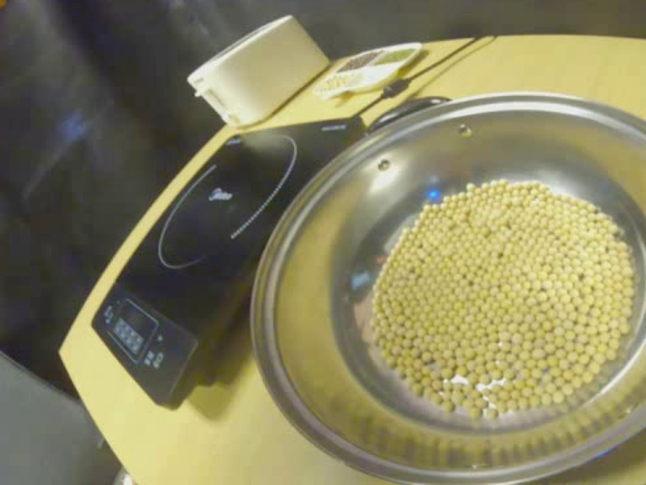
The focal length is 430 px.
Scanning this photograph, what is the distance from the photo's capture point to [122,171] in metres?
0.991

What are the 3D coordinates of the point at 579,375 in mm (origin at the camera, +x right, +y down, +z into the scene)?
(134, 76, 182)

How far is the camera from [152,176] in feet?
3.255

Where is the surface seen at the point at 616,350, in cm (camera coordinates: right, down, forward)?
(15.5, 5.9, 17.8)

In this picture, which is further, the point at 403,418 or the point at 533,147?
the point at 533,147

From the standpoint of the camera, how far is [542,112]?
0.245 m

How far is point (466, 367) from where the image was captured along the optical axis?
0.731 ft

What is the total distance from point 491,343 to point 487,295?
0.037 meters

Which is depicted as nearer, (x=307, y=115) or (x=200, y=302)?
(x=200, y=302)

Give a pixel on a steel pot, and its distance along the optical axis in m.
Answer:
(324, 302), 0.280 m

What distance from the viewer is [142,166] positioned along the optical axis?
983 mm

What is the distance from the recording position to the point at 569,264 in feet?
0.747

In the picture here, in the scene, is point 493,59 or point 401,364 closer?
point 401,364

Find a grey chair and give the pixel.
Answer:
(29,447)

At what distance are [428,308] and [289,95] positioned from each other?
590mm

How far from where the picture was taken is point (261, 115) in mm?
700

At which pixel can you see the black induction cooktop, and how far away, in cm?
[206,237], 41.3 cm

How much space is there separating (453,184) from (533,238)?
78 millimetres

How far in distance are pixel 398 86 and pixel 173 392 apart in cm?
43.9

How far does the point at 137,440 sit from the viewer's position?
0.368 m
